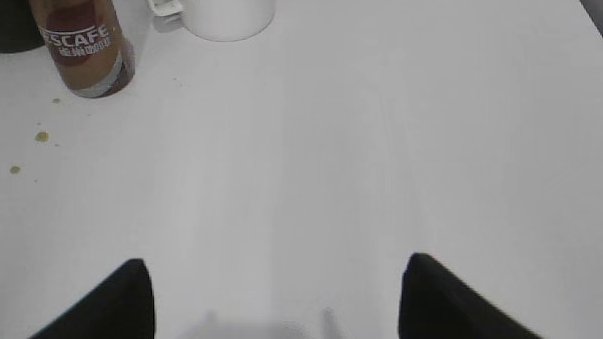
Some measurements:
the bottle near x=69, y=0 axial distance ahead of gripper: 0.247 m
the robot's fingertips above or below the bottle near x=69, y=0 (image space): below
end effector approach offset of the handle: 0.337 m
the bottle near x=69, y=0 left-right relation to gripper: left
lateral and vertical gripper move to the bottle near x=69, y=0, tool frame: left by 0.131 m; up by 0.054 m
